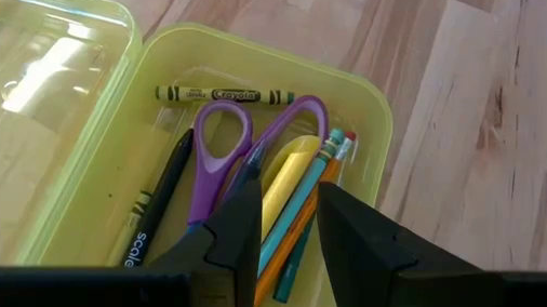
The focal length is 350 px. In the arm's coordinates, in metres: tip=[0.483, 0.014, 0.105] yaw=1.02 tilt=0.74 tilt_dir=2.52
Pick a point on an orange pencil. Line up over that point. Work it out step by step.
Orange pencil: at (271, 271)
Spot straight below the gripper: (274, 233)
Offset right in the image ~ -0.001 m
Offset up in the image ~ -0.019 m
Image right, in the arm's axes = (cos(yaw), sin(yaw)) = (cos(1.02), sin(1.02)) = (0.523, 0.852)
Image up, in the arm's axes = (-sin(yaw), cos(yaw)) = (-0.852, 0.523)
Move = offset right * image right + offset up * image up = -0.001 * (0.523, 0.852) + (-0.019) * (-0.852, 0.523) = (0.016, -0.011) m
Goal = tip + move = (0.483, 0.014) + (0.016, -0.011) = (0.499, 0.003) m
Distance to move = sqrt(0.016**2 + (-0.011)**2) = 0.019 m
Already lined up (within 0.02 m)? 0.019 < 0.02, so yes
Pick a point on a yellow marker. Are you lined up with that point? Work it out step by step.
Yellow marker: at (293, 159)
Spot straight below the gripper: (274, 233)
Offset right in the image ~ 0.010 m
Offset up in the image ~ 0.035 m
Image right, in the arm's axes = (cos(yaw), sin(yaw)) = (cos(1.02), sin(1.02)) = (0.523, 0.852)
Image up, in the arm's axes = (-sin(yaw), cos(yaw)) = (-0.852, 0.523)
Move = offset right * image right + offset up * image up = 0.010 * (0.523, 0.852) + 0.035 * (-0.852, 0.523) = (-0.025, 0.027) m
Goal = tip + move = (0.483, 0.014) + (-0.025, 0.027) = (0.458, 0.041) m
Distance to move = sqrt((-0.025)**2 + 0.027**2) = 0.037 m
Lined up (within 0.02 m)? 0.037 >= 0.02, so no
